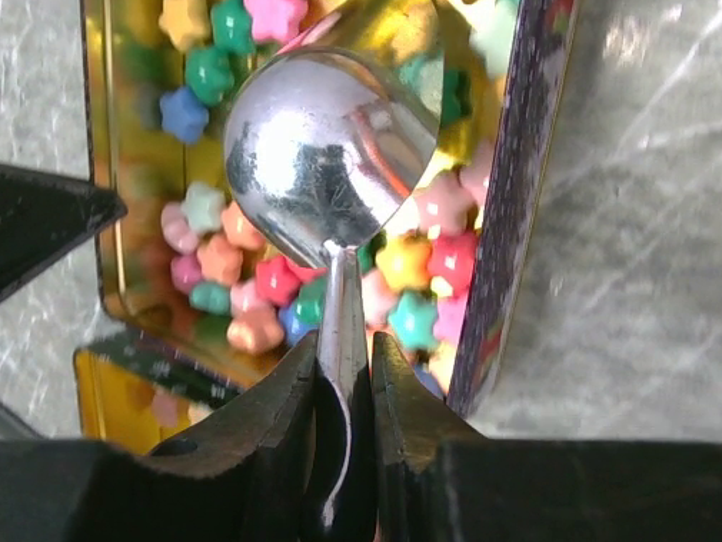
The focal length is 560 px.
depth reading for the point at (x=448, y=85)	0.19 m.
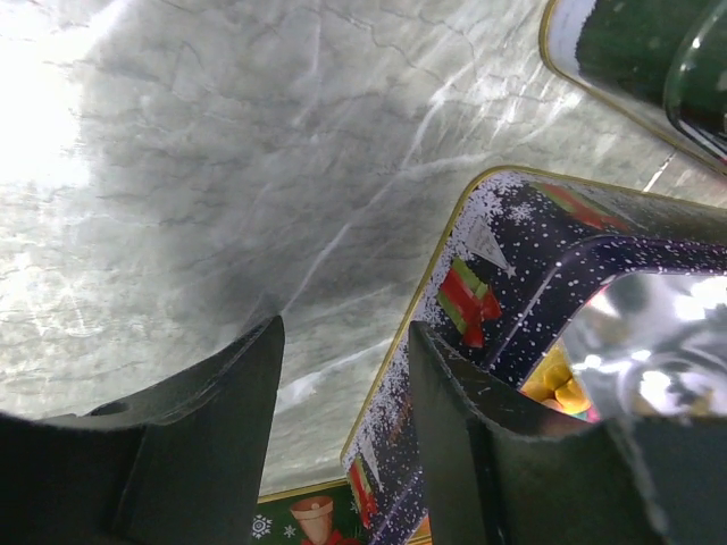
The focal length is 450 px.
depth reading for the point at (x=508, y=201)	0.13 m.
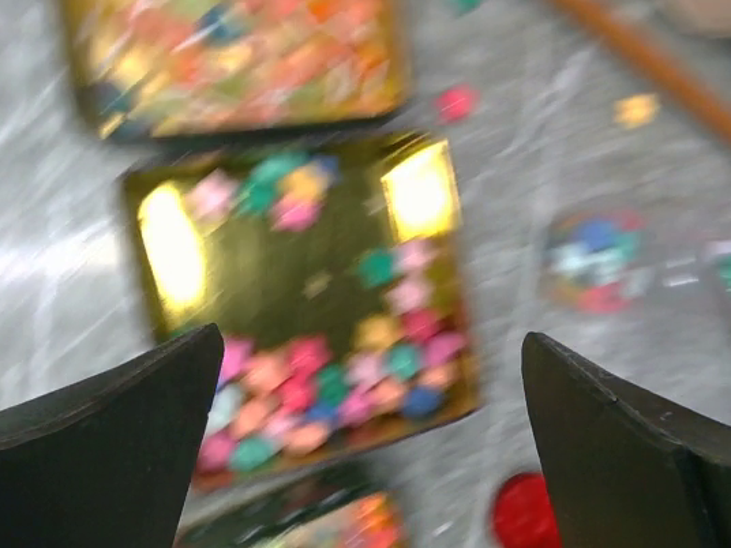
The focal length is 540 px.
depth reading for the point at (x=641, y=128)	0.40 m.
